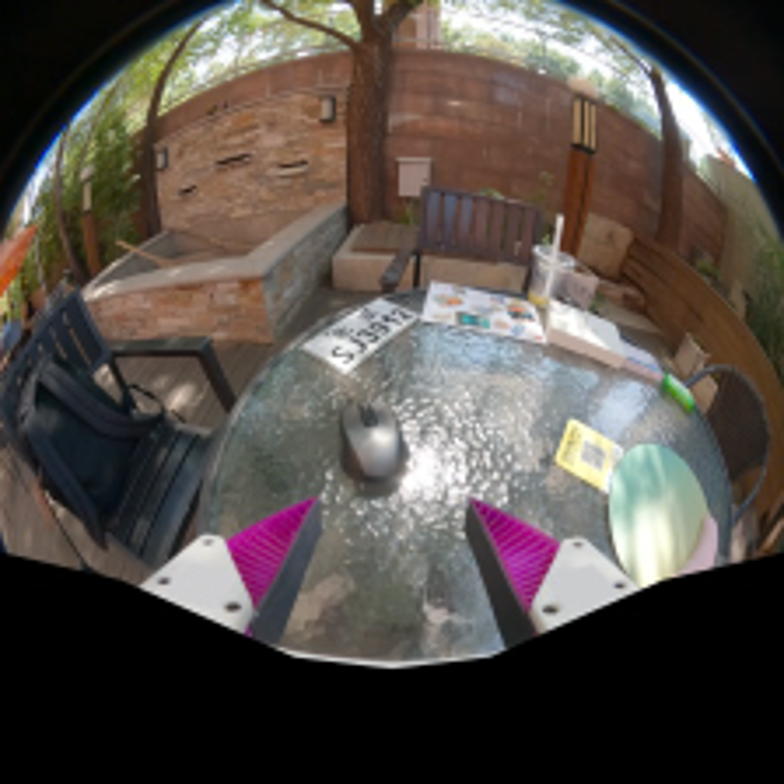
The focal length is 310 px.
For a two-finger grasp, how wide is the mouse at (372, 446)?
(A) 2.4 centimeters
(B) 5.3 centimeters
(B) 5.3 centimeters
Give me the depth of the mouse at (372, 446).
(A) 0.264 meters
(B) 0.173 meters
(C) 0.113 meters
(A) 0.264 meters
